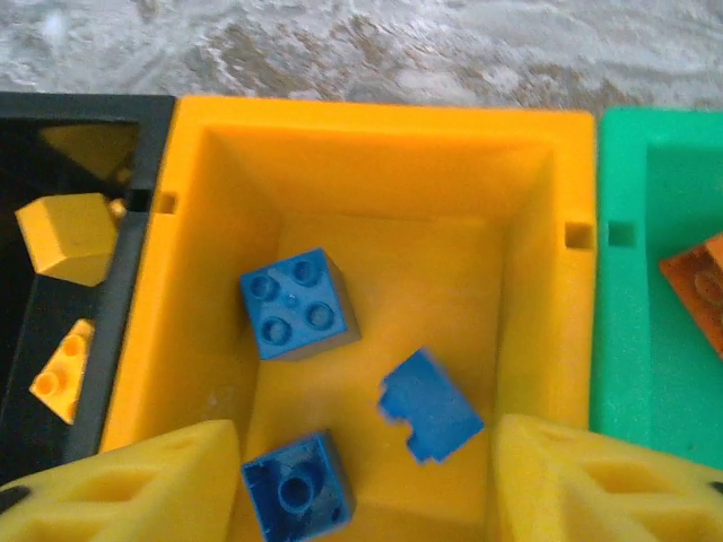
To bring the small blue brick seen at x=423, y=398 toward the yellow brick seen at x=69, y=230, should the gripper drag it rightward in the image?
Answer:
no
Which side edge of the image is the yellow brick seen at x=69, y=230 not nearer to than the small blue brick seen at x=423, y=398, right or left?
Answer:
right
